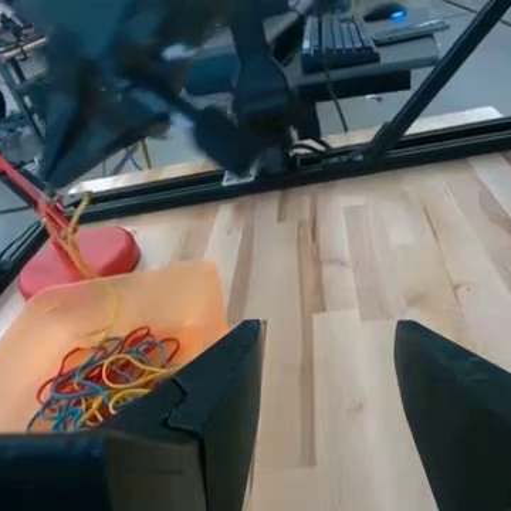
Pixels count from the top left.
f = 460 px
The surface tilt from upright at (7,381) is 8 deg.
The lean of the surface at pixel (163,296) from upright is 5 deg.
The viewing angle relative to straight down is 57 deg.
